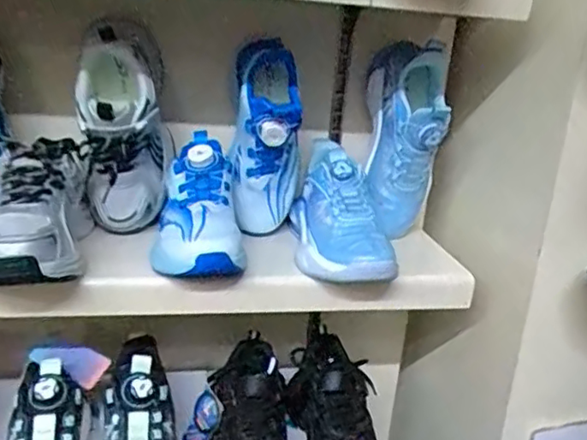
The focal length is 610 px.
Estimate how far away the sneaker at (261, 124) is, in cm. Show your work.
Edges: (269, 37), (260, 236)
Real size across the view: about 22.8 cm
Size in the image = sqrt((269 - 260)^2 + (236 - 37)^2) = 199 px
Depth = focal length * real size / size in the image = 610 * 22.8 / 199 = 69.9 cm
